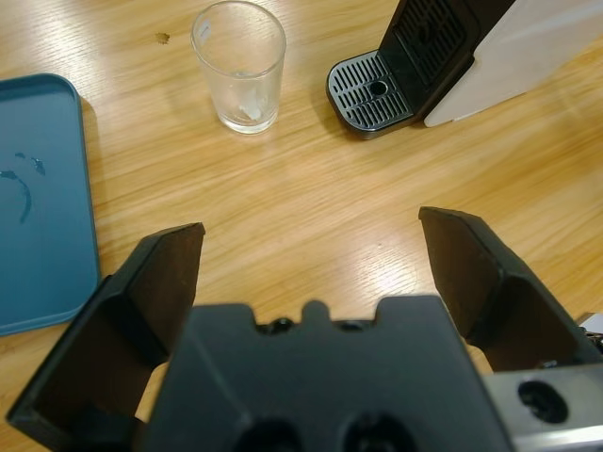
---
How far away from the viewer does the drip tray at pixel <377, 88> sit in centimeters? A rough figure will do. 29 cm
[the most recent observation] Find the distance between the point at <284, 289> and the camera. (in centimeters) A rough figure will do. 27 cm
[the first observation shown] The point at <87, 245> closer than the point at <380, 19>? yes
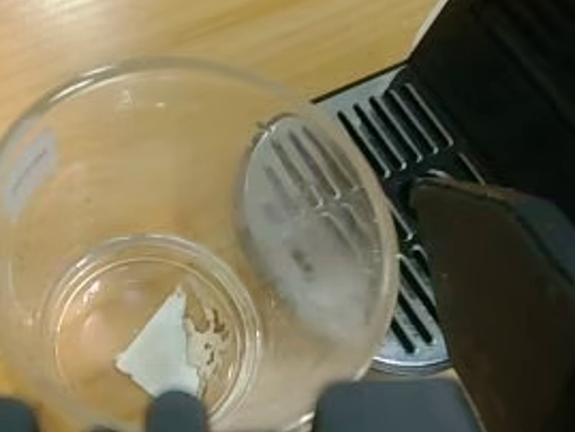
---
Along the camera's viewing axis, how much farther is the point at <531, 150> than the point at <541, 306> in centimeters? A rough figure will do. 10 cm
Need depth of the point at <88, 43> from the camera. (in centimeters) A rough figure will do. 21 cm
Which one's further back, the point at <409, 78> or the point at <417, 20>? the point at <417, 20>
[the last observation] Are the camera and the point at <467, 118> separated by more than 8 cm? yes
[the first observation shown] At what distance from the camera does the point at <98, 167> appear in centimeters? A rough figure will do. 26 cm
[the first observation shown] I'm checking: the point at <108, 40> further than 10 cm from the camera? yes
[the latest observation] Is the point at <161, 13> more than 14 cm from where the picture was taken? yes
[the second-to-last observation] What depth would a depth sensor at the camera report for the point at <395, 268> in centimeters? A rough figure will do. 29 cm
